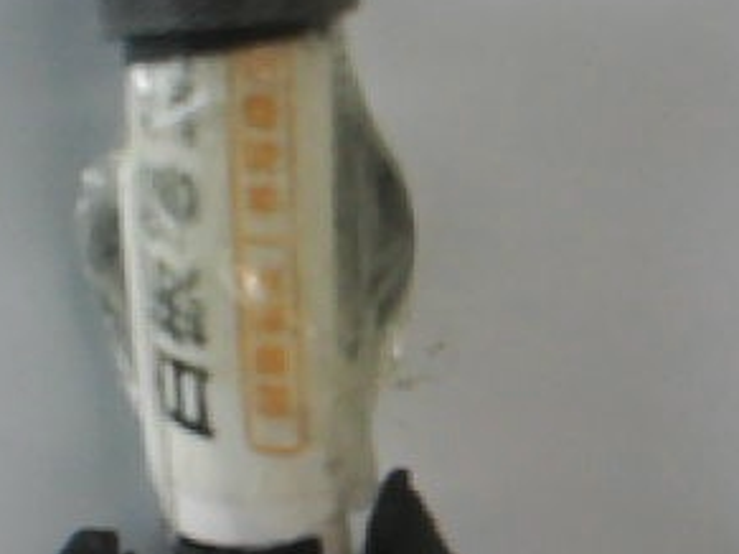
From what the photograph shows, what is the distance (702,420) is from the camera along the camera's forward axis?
0.13m

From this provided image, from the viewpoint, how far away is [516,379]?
129mm

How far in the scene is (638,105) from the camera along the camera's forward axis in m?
0.12

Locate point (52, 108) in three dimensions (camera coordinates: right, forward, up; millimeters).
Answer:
(-31, 120, 16)

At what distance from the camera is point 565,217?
4.97 inches

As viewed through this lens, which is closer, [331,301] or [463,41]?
[331,301]

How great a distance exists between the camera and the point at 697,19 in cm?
12.4

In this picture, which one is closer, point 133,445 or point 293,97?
point 293,97

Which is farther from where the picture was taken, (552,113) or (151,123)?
(552,113)

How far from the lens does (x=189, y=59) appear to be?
96 millimetres

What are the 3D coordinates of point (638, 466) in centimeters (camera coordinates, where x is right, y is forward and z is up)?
(2.8, 13.2, -2.0)

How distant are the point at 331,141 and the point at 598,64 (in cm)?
3.5

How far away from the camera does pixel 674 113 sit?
12.6 centimetres

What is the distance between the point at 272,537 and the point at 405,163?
0.135 feet

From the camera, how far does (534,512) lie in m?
0.13

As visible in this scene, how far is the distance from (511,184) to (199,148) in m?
0.04

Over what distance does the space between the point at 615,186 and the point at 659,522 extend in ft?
0.12

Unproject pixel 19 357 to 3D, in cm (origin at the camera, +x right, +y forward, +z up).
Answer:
(-3.5, 12.4, -0.8)

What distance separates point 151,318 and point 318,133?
0.02m

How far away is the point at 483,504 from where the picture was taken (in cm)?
13.1
